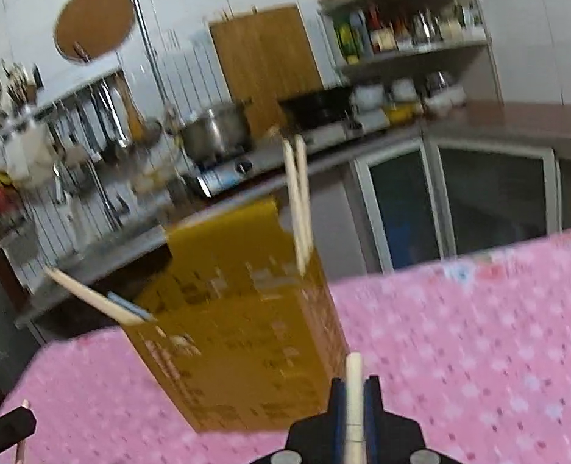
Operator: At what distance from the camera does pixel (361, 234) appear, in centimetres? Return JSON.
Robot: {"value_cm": 136.9}
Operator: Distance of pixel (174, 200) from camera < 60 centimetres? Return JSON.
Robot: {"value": false}
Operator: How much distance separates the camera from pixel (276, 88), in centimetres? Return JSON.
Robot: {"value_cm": 163.9}
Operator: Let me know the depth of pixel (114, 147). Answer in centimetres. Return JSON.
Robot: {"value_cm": 135.5}
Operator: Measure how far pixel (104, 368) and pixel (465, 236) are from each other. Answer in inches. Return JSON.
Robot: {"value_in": 51.7}
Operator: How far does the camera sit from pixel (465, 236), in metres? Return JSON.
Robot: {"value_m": 1.345}
